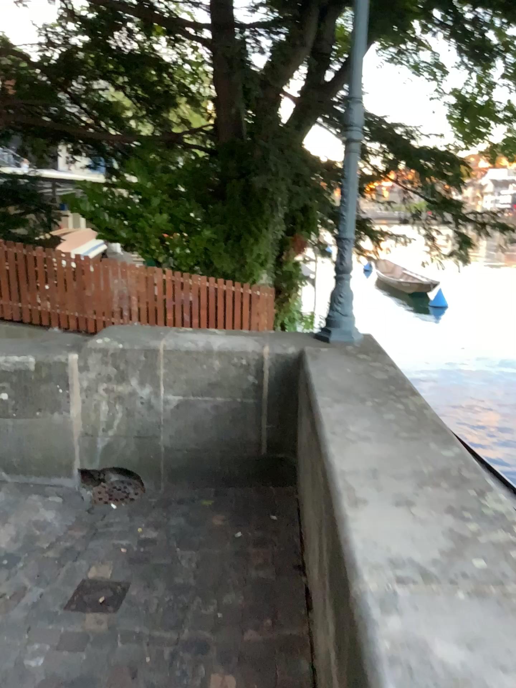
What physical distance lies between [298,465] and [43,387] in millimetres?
1436

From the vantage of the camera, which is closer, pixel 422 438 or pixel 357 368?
pixel 422 438

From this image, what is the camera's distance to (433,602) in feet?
3.42

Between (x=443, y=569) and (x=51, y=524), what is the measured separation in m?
2.10

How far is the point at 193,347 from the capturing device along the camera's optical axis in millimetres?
3018

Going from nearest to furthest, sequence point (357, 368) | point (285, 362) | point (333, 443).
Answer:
point (333, 443), point (357, 368), point (285, 362)

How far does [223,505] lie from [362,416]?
3.99 feet

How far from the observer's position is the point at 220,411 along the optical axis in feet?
10.0

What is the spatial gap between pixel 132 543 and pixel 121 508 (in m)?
0.36

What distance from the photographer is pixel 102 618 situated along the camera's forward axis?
2.05m

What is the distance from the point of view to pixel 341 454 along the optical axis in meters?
1.69

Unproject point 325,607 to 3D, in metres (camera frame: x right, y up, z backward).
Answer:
(0.24, -0.94, -1.98)

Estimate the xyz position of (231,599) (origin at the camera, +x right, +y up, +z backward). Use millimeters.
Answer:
(-98, -998, -2172)

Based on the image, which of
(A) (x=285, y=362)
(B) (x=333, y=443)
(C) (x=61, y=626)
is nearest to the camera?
(B) (x=333, y=443)

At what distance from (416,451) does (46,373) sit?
6.89 feet

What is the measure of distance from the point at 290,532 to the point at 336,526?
139 centimetres

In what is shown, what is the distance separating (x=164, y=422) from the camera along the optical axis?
3.08m

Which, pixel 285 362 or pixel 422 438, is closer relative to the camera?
pixel 422 438

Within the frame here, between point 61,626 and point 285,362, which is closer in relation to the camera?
point 61,626

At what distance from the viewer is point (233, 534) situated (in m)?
2.64

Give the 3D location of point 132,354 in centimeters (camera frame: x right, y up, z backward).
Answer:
(-66, -10, -303)

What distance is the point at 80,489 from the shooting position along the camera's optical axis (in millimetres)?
3053

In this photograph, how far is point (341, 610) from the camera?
119 cm
